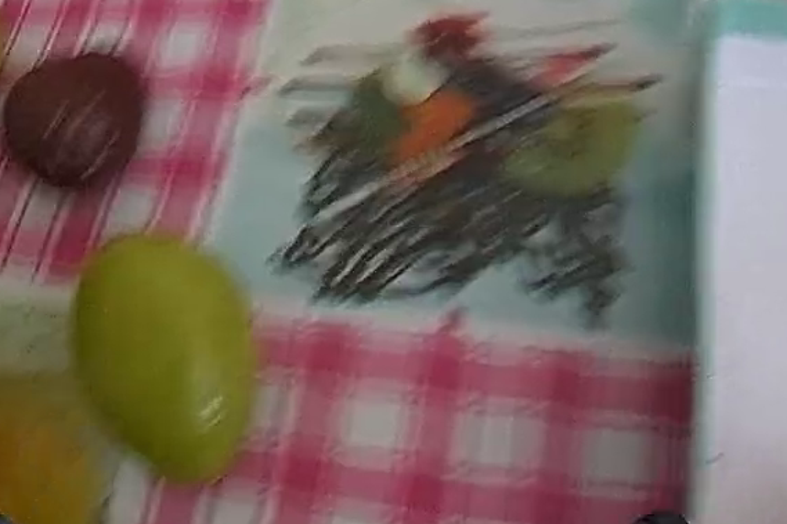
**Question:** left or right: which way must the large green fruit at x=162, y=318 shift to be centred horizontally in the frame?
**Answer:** right

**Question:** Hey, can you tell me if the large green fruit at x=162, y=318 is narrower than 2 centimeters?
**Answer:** no

